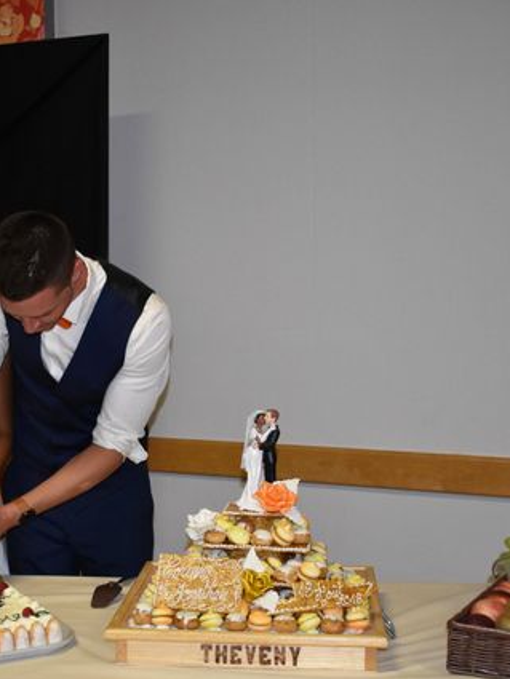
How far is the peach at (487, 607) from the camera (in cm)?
173.7
